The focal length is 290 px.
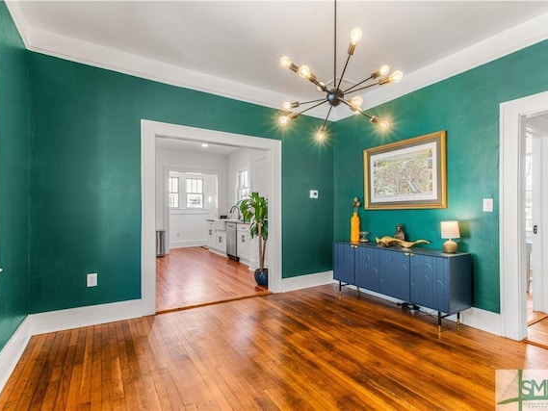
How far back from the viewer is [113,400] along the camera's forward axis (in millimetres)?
1815

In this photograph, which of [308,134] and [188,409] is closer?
[188,409]

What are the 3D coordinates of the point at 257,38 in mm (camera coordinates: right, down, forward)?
(-155, -1610, 2806)

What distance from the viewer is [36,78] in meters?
2.85

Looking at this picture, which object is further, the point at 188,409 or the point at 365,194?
the point at 365,194

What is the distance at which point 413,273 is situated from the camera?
2.95 m

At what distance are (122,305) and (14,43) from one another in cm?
253

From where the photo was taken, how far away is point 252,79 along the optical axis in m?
3.70

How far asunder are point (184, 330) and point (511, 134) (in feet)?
11.8

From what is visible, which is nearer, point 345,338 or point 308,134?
point 345,338

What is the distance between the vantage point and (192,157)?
820cm

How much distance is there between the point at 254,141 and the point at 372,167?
1.65 meters

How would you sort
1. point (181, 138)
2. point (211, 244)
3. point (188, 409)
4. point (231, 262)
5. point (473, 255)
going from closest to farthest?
point (188, 409), point (473, 255), point (181, 138), point (231, 262), point (211, 244)

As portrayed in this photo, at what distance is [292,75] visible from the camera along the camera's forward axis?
3.56m

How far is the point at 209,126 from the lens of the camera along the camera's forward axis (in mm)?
3659

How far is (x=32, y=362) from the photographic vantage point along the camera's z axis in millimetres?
2298

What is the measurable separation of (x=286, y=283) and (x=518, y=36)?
373cm

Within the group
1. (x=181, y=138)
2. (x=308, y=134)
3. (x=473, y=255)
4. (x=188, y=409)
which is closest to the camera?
(x=188, y=409)

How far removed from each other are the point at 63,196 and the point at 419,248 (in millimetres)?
3779

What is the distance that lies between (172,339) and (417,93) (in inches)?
147

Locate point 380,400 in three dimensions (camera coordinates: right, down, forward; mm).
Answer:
(657, 1200, 1749)

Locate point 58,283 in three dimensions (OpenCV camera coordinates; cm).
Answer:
(-209, 76, 291)

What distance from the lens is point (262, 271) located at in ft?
14.5
